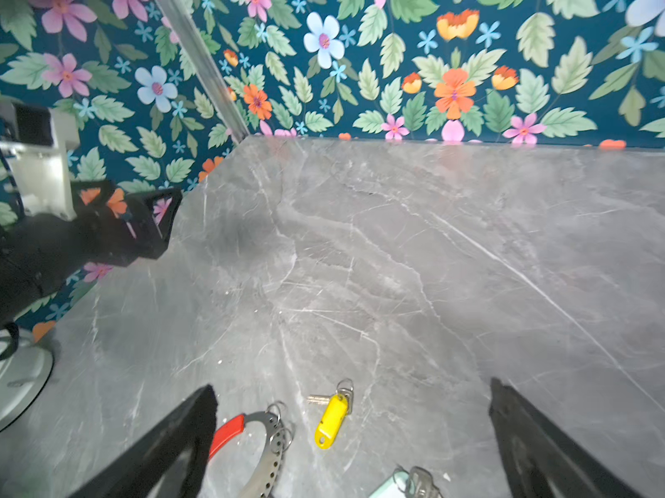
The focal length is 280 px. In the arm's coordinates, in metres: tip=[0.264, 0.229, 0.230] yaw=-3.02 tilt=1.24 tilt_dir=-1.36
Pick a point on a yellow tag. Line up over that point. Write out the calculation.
Yellow tag: pixel (330, 420)
Going straight down, the gripper lands at: (413, 476)
Error right in the picture ≈ -0.075 m
Error up in the picture ≈ 0.043 m
Picture right, in the arm's axes = (cos(yaw), sin(yaw)) = (cos(-3.02), sin(-3.02)) = (-0.993, -0.121)
Picture up, in the arm's axes = (-sin(yaw), cos(yaw)) = (0.121, -0.993)
Move = error right · picture right + error up · picture up = -0.075 · (-0.993, -0.121) + 0.043 · (0.121, -0.993) = (0.080, -0.034) m
Target = tip + move = (0.264, 0.229) + (0.080, -0.034) = (0.344, 0.195) m
Length of the move = √(0.080² + (-0.034)²) = 0.087 m
Lined up before moving (within 0.02 m)? 0.087 ≥ 0.02, so no
